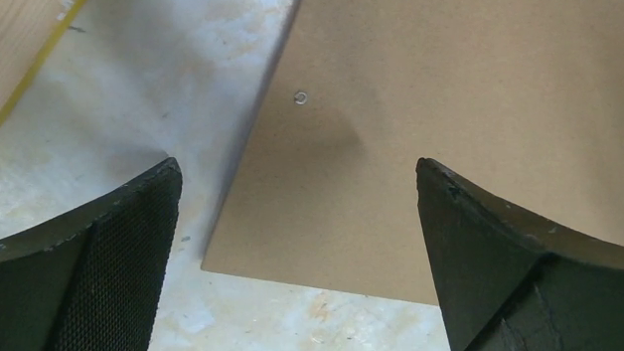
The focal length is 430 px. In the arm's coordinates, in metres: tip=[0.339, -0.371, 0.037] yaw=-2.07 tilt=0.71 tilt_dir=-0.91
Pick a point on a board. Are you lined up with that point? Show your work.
Board: pixel (507, 55)
Spot straight below the gripper: (284, 154)
Offset right in the picture ≈ 0.100 m
Offset up in the picture ≈ 0.035 m
Picture right, in the arm's axes = (cos(yaw), sin(yaw)) = (cos(-2.07), sin(-2.07)) = (-0.479, -0.878)
Picture up, in the arm's axes = (-sin(yaw), cos(yaw)) = (0.878, -0.479)
Move = offset right × picture right + offset up × picture up = 0.100 × (-0.479, -0.878) + 0.035 × (0.878, -0.479) = (-0.017, -0.105) m
New position = tip + move = (0.339, -0.371) + (-0.017, -0.105) = (0.322, -0.476) m
Distance to move = √((-0.017)² + (-0.105)²) = 0.106 m
Lined up (within 0.02 m)? 0.106 ≥ 0.02, so no
